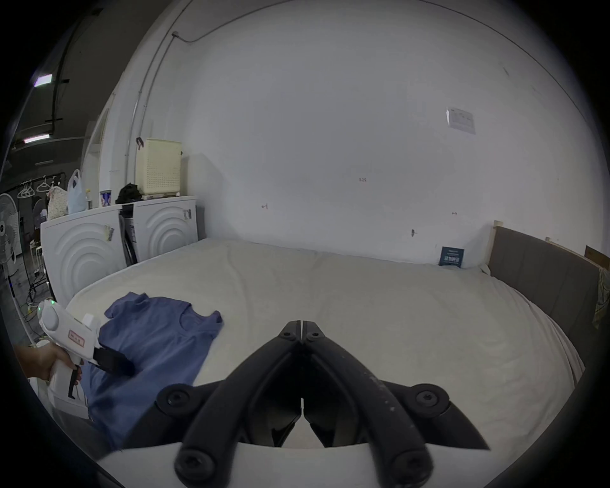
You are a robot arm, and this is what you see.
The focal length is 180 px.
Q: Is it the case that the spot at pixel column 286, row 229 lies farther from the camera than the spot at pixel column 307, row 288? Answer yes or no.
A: yes
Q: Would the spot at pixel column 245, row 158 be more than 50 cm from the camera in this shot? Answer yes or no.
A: yes
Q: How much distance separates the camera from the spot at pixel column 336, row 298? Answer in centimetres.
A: about 57.9 cm
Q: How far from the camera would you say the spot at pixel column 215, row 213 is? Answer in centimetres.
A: about 137.0 cm
